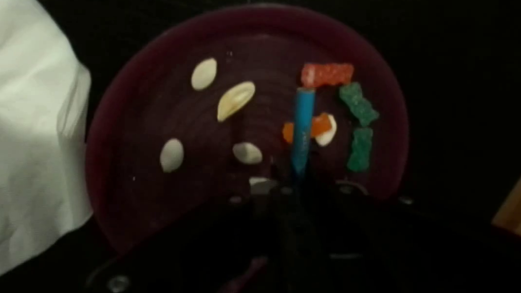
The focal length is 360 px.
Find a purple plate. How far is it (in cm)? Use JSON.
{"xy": [261, 39], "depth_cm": 19.3}
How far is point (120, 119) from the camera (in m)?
0.196
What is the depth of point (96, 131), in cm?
19.1
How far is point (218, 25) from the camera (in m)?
0.186
